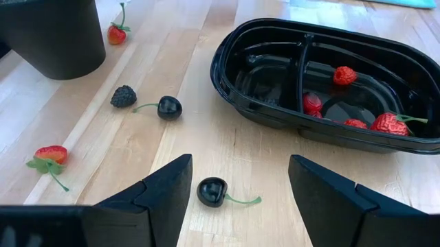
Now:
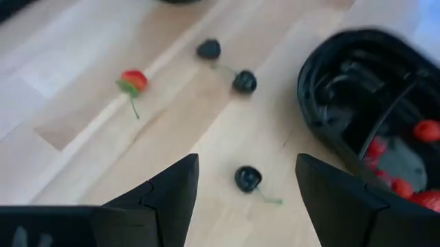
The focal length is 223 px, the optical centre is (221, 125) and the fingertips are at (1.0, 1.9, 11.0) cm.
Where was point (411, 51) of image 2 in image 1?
[291, 24]
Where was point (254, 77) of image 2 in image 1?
[175, 99]
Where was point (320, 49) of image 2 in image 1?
[219, 50]
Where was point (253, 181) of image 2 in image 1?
[217, 190]
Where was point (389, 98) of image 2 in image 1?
[298, 64]
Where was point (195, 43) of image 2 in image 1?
[109, 98]
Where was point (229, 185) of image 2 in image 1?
[198, 209]
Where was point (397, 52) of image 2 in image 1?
[281, 30]
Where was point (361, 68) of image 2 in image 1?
[266, 56]
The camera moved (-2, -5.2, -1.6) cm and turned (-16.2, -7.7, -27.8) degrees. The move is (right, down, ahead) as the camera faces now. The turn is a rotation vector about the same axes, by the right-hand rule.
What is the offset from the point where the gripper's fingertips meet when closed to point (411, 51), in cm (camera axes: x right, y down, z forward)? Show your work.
Same point in image 1: (291, 24)
Lens distortion: small
Corrected for the turn = (291, 24) rotated by (16.2, 7.7, 27.8) degrees = (408, -6)
Disparity in y = -6 − 51 = -57 px
Pixels from centre = -6 − 125 = -131 px
Depth = (focal length × move down − pixels from centre × move ahead) ÷ disparity = (223 × (-5.2) − (-131) × (-1.6)) ÷ (-57) = (-1159.6 − 209.6) ÷ (-57) = -1369.2 ÷ (-57) = 24.0 cm
Right of the camera ≈ 20.7 cm
Down from the camera ≈ -8.1 cm
From the fingertips = (right, down, depth) − fingertips = (20.7, -8.1, 24.0) − (1.0, 1.9, 11.0) = (19.7, -10.0, 13.0) cm
Between the fingers? no
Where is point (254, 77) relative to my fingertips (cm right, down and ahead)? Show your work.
Same point in image 1: (175, 99)
Lens distortion: small
Corrected for the turn = (175, 99) rotated by (16.2, 7.7, 27.8) degrees = (236, 21)
Disparity in y = 21 − 77 = -56 px
Pixels from centre = 21 − 125 = -104 px
Depth = (focal length × move down − pixels from centre × move ahead) ÷ disparity = (223 × (-5.2) − (-104) × (-1.6)) ÷ (-56) = (-1159.6 − 166.4) ÷ (-56) = -1326 ÷ (-56) = 23.7 cm
Right of the camera = (x − centre x) × depth ÷ focal length = (254 − 221) × 23.7 ÷ 223 = 3.5 cm
Down from the camera = (y − centre y) × depth ÷ focal length = (77 − 125) × 23.7 ÷ 223 = -5.1 cm
From the fingertips = (right, down, depth) − fingertips = (3.5, -5.1, 23.7) − (1.0, 1.9, 11.0) = (2.5, -7.0, 12.7) cm
Between the fingers? no
